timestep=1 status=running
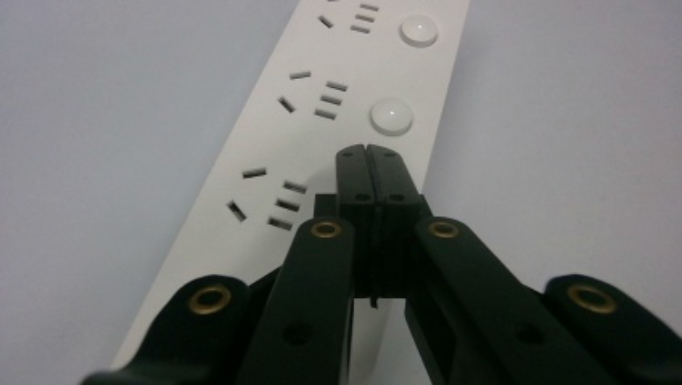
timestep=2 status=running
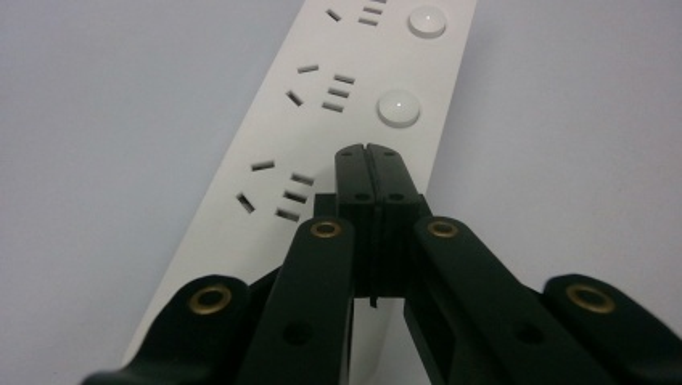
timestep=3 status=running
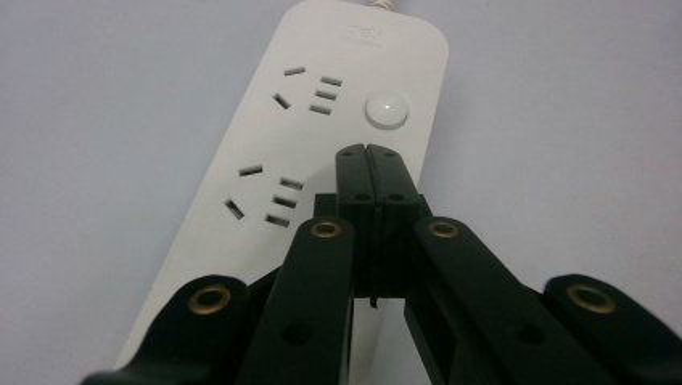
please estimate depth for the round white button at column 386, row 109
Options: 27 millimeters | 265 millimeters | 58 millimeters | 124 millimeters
124 millimeters
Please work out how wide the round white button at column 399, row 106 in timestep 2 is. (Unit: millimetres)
15 millimeters
